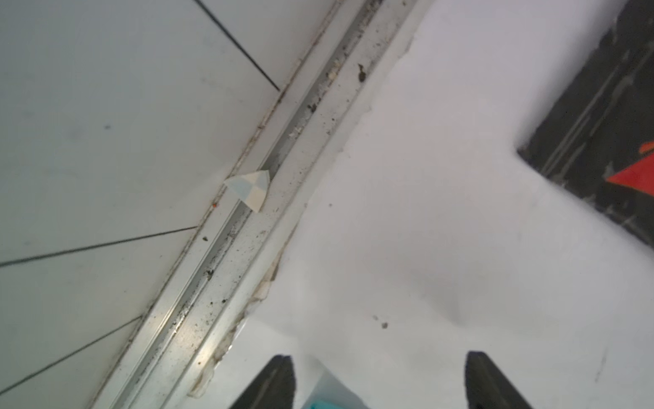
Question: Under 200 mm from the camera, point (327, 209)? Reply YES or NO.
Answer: YES

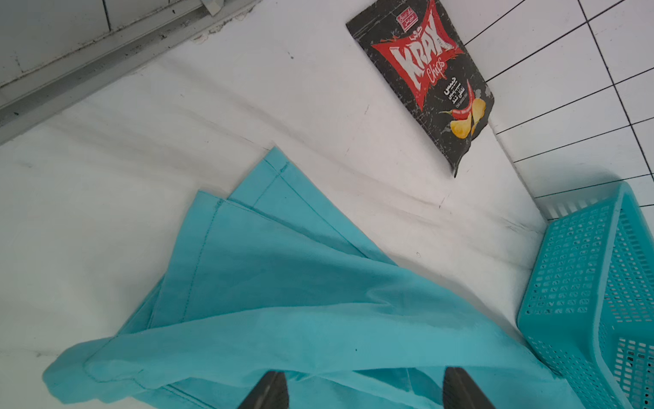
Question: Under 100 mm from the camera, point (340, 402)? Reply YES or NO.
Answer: NO

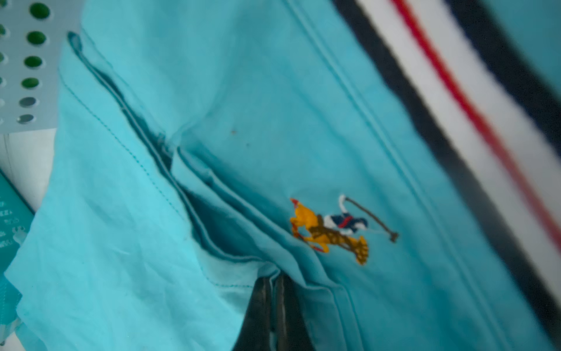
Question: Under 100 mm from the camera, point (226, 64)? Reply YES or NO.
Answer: YES

